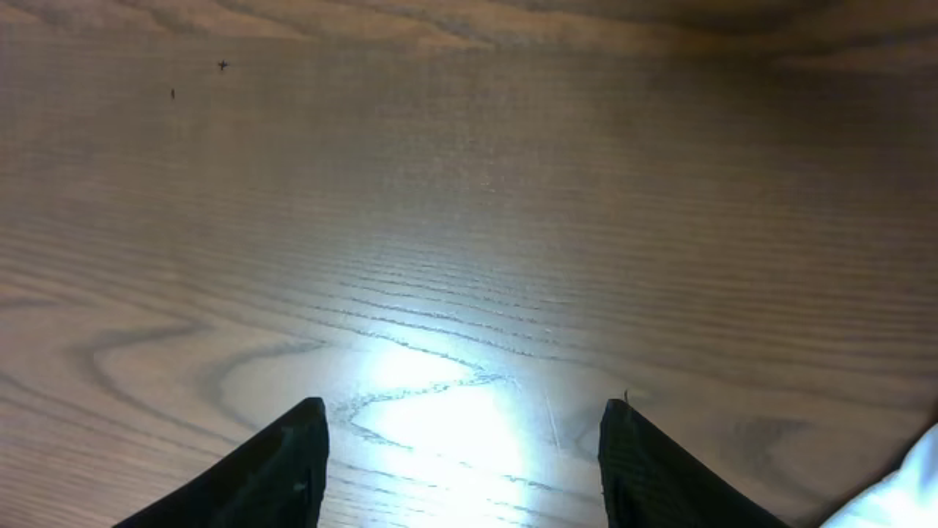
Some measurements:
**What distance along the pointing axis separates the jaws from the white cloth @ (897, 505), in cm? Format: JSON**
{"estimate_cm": 10.0}

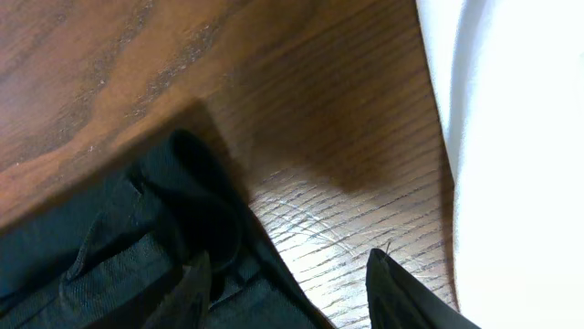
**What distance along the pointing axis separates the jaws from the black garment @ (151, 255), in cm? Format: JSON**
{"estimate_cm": 2.2}

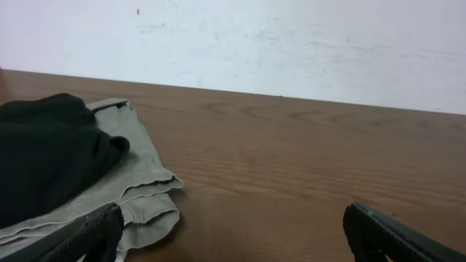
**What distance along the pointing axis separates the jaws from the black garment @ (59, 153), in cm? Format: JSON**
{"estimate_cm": 11.1}

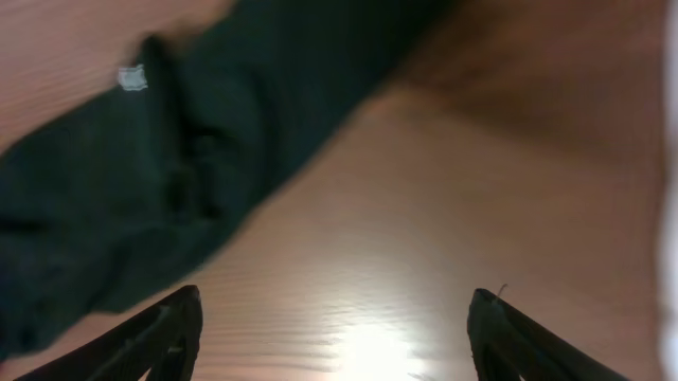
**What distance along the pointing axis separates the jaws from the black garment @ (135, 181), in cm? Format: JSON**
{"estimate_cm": 18.3}

